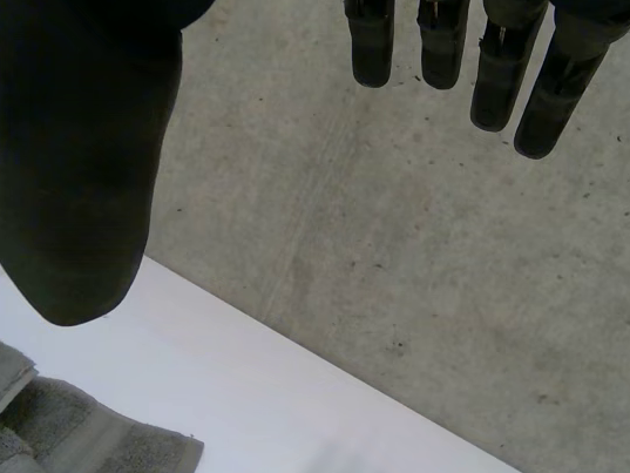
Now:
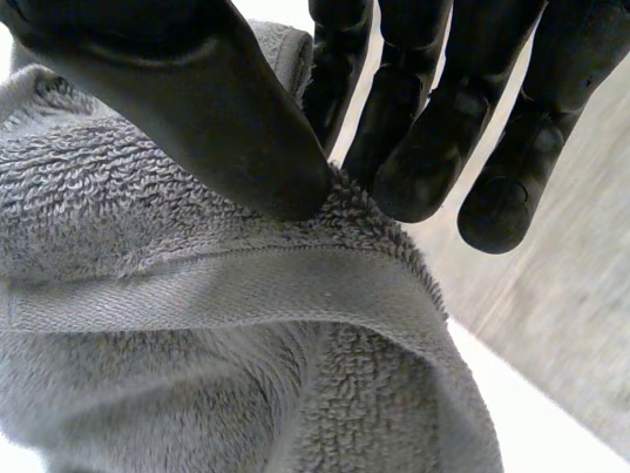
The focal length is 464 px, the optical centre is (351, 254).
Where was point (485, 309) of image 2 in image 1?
[268, 293]
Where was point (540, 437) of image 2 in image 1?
[330, 401]
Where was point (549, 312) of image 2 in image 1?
[325, 284]
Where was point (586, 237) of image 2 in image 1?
[345, 209]
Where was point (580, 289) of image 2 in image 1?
[348, 258]
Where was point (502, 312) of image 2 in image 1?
[284, 293]
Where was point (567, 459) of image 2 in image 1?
[356, 415]
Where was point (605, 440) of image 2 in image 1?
[388, 390]
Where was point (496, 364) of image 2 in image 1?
[286, 344]
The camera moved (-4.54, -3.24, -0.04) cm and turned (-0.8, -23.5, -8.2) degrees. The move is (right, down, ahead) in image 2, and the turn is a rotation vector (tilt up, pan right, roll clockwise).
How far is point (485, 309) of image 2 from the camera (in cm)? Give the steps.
Match in image 1: (268, 293)
Lens distortion: small
Corrected for the turn = (268, 293) rotated by (0.8, 23.5, 8.2) degrees = (456, 288)
Parallax in x = 456 - 485 = -29 px
Pixels from centre = 456 - 351 = 105 px
Depth = (focal length × move right - pixels from centre × move ahead) / parallax = (464 × (-4.54) - 105 × (-0.04)) / (-29) = (-2106.56 - (-4.2)) / (-29) = -2102.36 / (-29) = 72.5 cm
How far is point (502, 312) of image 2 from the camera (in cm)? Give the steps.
Match in image 1: (284, 293)
Lens distortion: small
Corrected for the turn = (284, 293) rotated by (0.8, 23.5, 8.2) degrees = (472, 291)
Parallax in x = 472 - 502 = -30 px
Pixels from centre = 472 - 351 = 121 px
Depth = (focal length × move right - pixels from centre × move ahead) / parallax = (464 × (-4.54) - 121 × (-0.04)) / (-30) = (-2106.56 - (-4.84)) / (-30) = -2101.72 / (-30) = 70.1 cm
